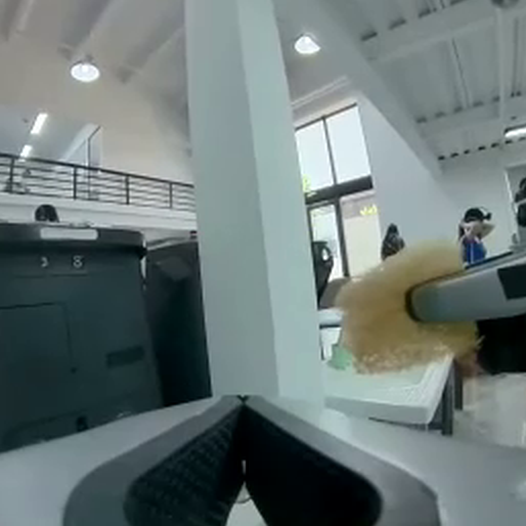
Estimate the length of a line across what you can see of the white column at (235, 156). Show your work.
Real size: about 28.6 cm
Edge pixels: (193, 160), (295, 152)
Size in the image = sqrt((295 - 193)^2 + (160 - 152)^2) = 102 px
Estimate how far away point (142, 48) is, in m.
4.075
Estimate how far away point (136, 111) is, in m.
5.607
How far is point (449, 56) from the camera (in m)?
2.217
